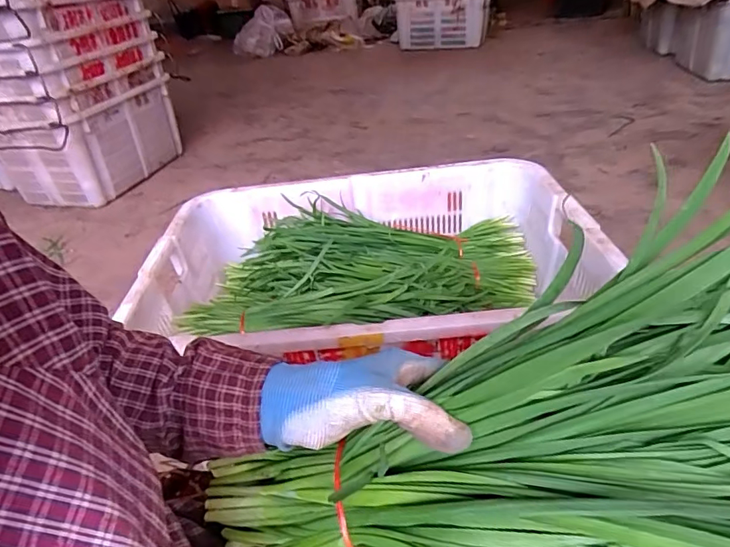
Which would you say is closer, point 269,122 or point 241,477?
point 241,477

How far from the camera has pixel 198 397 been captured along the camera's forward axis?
1.067ft

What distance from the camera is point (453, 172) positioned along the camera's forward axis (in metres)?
0.921

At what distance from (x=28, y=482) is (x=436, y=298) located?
1.892 feet

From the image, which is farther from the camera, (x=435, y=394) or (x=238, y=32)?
(x=238, y=32)

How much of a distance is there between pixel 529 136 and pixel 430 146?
0.362 metres

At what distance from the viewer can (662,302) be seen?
0.263 meters

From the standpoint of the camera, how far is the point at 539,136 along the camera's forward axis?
1.798 meters

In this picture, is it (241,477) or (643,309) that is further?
(241,477)

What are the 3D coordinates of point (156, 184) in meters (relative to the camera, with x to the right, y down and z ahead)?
(-0.718, -0.306, 1.671)

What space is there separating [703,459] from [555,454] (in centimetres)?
6.8

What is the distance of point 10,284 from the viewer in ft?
0.665

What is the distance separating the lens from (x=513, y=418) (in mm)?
289

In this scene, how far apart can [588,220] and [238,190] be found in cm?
58.5

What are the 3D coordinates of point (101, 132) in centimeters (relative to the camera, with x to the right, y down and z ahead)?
(-81.4, -43.7, 150.1)

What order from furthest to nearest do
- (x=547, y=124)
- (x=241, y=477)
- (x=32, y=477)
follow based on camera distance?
(x=547, y=124)
(x=241, y=477)
(x=32, y=477)

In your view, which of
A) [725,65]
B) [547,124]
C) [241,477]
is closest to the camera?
[241,477]

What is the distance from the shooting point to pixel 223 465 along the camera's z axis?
1.177 feet

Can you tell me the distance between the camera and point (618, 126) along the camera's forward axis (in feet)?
6.195

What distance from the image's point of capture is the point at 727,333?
0.250 meters

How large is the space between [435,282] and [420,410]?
1.510ft

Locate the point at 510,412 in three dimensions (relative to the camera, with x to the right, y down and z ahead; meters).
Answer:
(0.085, 0.082, 0.290)

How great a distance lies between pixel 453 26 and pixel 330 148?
127.4 centimetres
